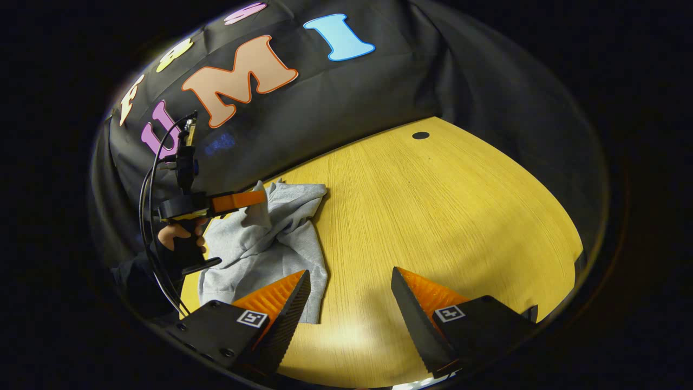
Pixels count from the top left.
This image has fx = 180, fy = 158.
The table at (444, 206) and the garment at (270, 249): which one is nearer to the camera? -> the table
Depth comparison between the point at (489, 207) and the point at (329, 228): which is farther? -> the point at (329, 228)
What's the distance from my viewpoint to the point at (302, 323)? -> 0.204 m
